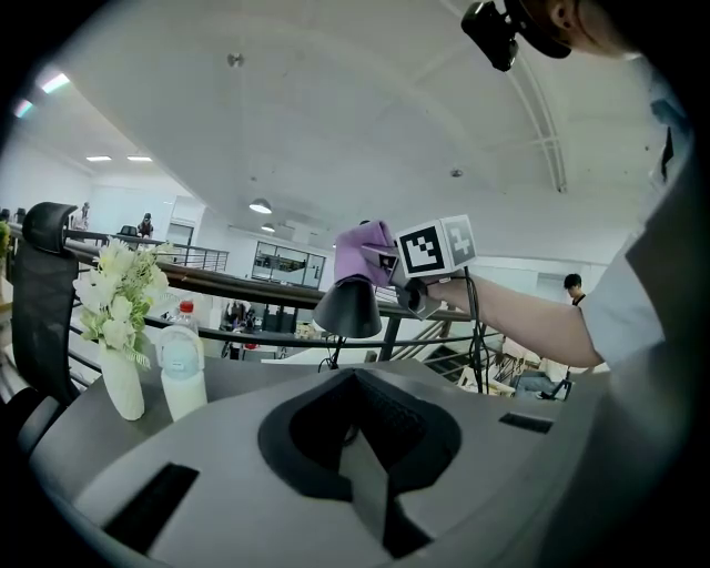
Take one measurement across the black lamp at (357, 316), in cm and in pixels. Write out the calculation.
Real span ≈ 10.5 cm
Endpoints: (324, 328), (377, 310)
Span in pixels = sqrt((377 - 324)^2 + (328 - 310)^2) = 56 px
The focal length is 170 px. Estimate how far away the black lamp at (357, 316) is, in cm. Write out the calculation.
Depth = focal length * real span / span in pixels = 170 * 10.5 / 56 = 31.9 cm
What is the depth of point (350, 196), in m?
4.197
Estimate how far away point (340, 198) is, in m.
4.294
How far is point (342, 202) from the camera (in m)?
4.506
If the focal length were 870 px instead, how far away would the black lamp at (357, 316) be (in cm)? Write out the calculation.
Depth = focal length * real span / span in pixels = 870 * 10.5 / 56 = 163.1 cm
